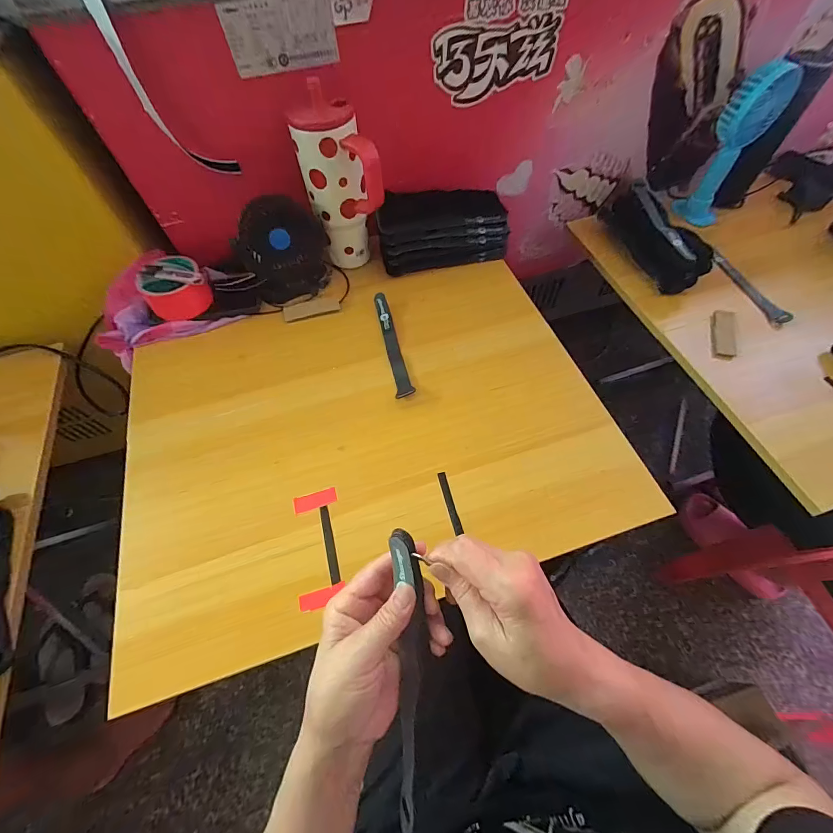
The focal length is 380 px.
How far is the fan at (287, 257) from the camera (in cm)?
56.5
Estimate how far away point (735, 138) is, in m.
0.594
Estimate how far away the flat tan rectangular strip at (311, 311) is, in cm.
58.9
